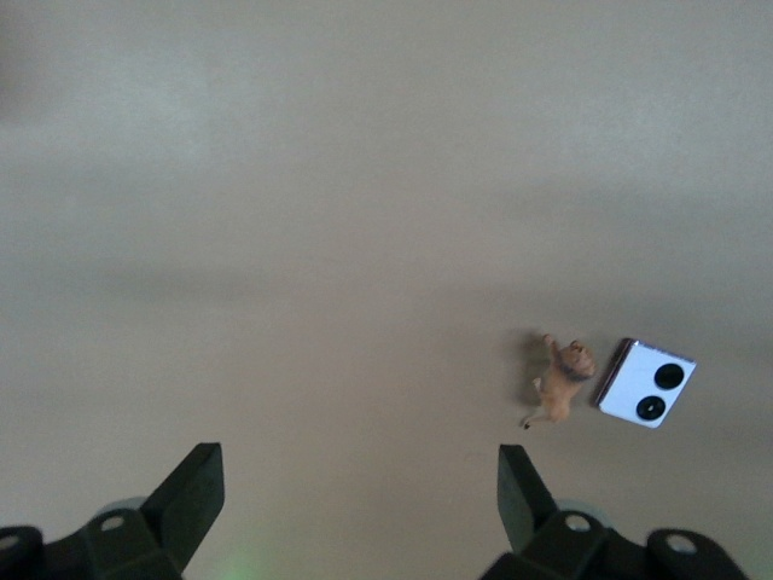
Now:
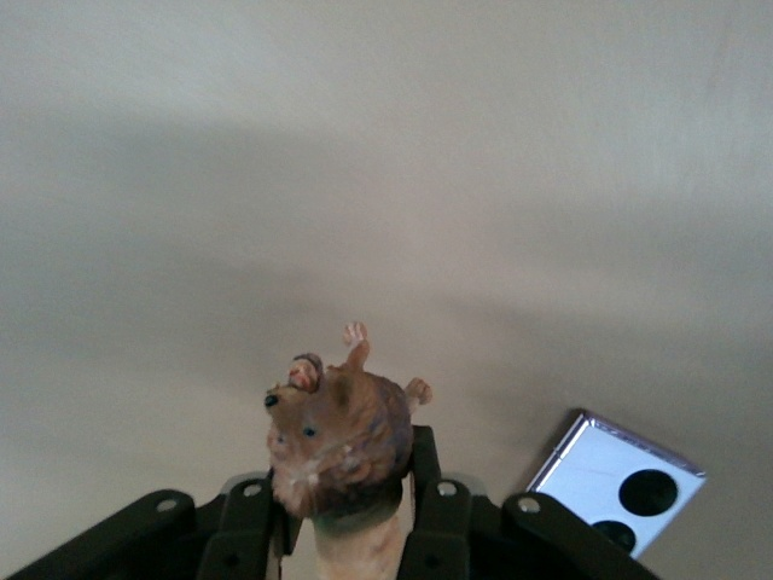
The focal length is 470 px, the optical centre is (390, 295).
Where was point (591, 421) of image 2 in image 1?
[634, 343]
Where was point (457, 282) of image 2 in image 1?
[558, 279]
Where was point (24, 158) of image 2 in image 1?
[313, 244]
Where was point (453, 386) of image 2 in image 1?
[559, 335]
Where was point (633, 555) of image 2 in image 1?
[662, 416]
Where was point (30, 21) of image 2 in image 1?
[325, 173]
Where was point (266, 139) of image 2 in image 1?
[455, 218]
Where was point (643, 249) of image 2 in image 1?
[650, 250]
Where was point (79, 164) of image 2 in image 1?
[346, 243]
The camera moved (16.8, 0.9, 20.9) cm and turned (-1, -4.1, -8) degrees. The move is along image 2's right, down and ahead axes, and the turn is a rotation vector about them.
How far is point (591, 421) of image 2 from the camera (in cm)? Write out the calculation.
Same point in image 1: (634, 343)
Lens distortion: small
Without the rotation = (634, 343) rotated by (1, 4.1, 8) degrees = (669, 374)
Parallax in x = 669 - 591 = 78 px
Pixels from centre = 669 - 390 = 279 px
Depth = (focal length · move right - pixels from centre · move ahead) / parallax = (470 · 16.8 - 279 · 20.9) / 78 = (7896 - 5831.1) / 78 = 2064.9 / 78 = 26.5 cm
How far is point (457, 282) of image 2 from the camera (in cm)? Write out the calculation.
Same point in image 1: (558, 279)
Lens distortion: small
Without the rotation = (558, 279) rotated by (1, 4.1, 8) degrees = (598, 297)
Parallax in x = 598 - 457 = 141 px
Pixels from centre = 598 - 390 = 208 px
Depth = (focal length · move right - pixels from centre · move ahead) / parallax = (470 · 16.8 - 208 · 20.9) / 141 = (7896 - 4347.2) / 141 = 3548.8 / 141 = 25.2 cm
